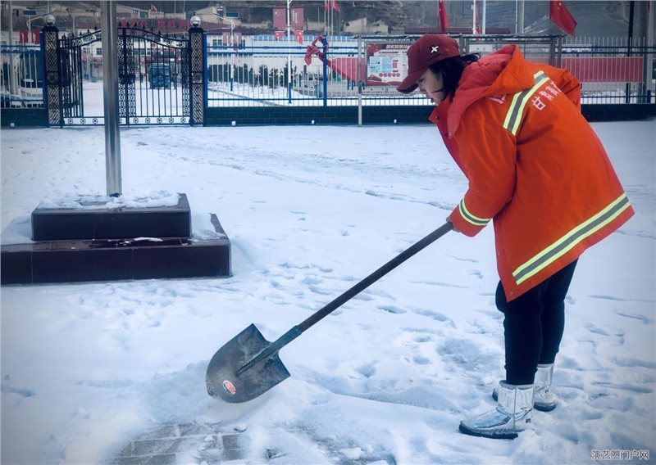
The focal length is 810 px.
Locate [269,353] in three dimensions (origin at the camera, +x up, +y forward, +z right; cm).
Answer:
(-49, 332, -24)

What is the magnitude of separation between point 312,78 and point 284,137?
4.55 metres

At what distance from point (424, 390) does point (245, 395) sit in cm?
73

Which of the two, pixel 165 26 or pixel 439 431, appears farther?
pixel 165 26

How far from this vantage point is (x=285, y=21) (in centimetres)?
3953

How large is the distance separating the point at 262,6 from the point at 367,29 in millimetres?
7672

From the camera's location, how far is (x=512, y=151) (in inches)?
105

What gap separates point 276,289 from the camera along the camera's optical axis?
4.93m

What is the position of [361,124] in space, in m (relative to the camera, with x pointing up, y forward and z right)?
(2.45, 18.34, 0.75)

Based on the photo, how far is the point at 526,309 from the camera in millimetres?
2832

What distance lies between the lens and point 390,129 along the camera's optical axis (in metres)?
17.2

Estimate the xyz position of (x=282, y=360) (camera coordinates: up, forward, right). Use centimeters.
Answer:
(-59, 374, -21)

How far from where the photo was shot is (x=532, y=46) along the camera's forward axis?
1769 centimetres

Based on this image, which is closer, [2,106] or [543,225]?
[543,225]

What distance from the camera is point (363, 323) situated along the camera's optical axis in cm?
426

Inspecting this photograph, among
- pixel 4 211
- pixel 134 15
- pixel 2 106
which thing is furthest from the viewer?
pixel 134 15

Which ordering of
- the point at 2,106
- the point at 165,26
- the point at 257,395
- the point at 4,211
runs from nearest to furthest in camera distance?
the point at 257,395
the point at 4,211
the point at 2,106
the point at 165,26

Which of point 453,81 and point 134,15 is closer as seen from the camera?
point 453,81

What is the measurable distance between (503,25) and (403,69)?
44.0 metres

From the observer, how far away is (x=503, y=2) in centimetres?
5809

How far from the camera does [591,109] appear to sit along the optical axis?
19.1 meters

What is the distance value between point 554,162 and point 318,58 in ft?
54.1

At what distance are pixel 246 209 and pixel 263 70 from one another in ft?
40.5
